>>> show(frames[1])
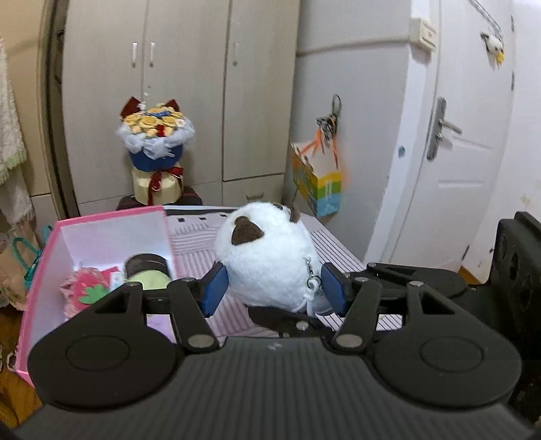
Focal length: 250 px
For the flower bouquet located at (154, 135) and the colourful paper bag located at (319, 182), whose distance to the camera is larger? the colourful paper bag
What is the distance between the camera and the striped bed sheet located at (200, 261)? about 17.8 inches
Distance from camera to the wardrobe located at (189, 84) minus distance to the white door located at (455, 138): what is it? about 5.9 inches
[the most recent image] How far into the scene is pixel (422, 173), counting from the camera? about 29.9 inches
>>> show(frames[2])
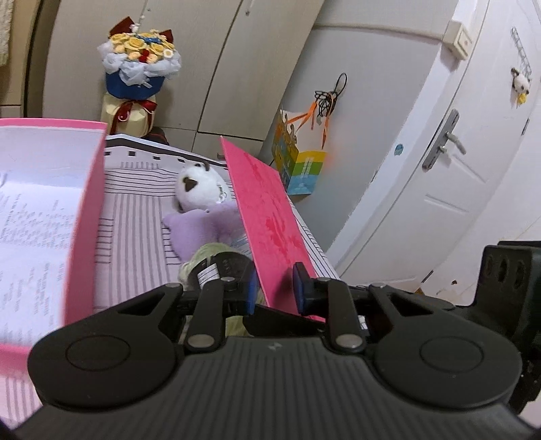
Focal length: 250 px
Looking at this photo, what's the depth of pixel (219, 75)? about 35.2 inches
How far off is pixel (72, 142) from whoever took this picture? about 9.7 inches
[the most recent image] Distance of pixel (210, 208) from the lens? about 12.7 inches
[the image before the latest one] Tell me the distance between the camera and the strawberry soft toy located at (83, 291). about 9.9 inches
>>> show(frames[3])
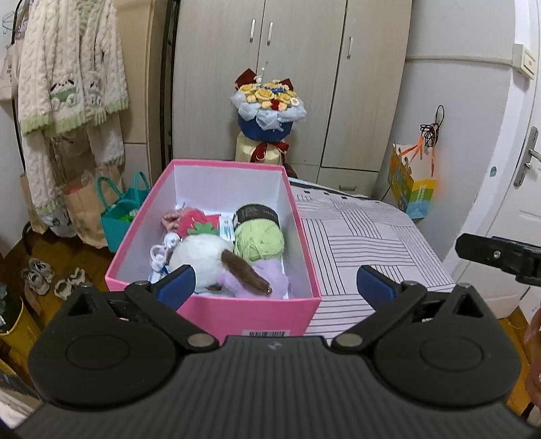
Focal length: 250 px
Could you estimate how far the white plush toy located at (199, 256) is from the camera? about 10.4 inches
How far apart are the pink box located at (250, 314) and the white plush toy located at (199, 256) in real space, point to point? about 3.5 inches
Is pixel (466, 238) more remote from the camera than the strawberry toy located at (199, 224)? nope
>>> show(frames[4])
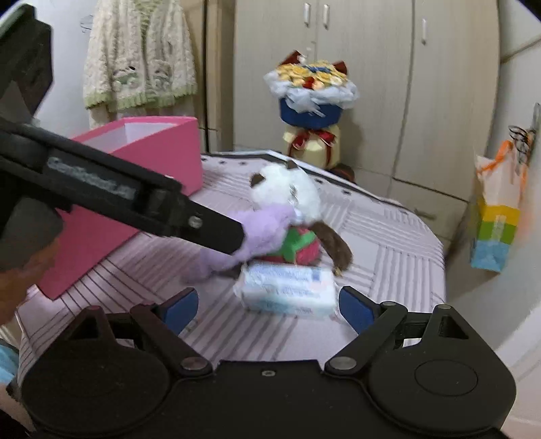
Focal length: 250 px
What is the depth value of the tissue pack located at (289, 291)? about 8.0 inches
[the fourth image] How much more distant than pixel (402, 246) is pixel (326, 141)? about 16.6 inches
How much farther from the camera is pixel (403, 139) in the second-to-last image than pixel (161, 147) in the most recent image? 30.8 inches
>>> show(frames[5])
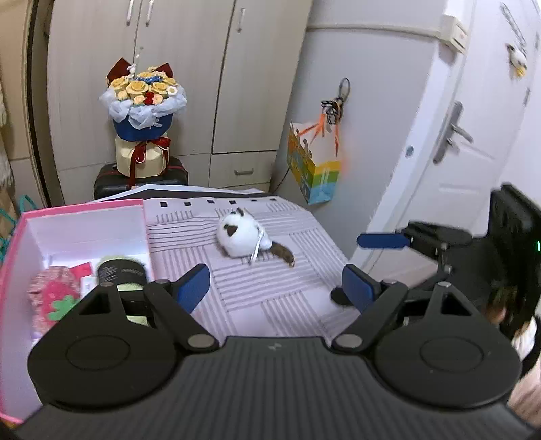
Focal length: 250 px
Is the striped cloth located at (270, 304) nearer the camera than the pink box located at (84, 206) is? nope
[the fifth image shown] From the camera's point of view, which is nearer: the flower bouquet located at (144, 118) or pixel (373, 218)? the flower bouquet located at (144, 118)
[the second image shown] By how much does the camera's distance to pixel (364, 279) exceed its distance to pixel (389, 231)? about 6.6 inches
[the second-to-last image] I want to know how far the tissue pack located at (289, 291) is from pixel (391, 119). about 32.8 inches
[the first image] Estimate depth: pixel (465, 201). about 37.8 inches
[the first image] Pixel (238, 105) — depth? about 41.0 inches
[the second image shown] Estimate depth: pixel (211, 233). about 11.5 inches
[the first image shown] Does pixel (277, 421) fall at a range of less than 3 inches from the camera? yep
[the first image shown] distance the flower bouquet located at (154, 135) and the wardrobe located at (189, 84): about 13.7 inches
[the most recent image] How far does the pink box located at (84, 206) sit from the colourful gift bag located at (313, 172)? about 25.9 inches
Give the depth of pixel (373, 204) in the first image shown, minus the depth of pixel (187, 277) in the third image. 26.5 inches
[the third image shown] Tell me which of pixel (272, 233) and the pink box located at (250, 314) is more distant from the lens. pixel (272, 233)
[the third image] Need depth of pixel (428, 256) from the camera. about 18.6 inches
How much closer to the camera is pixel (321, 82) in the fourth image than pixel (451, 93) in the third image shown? 4.5 inches
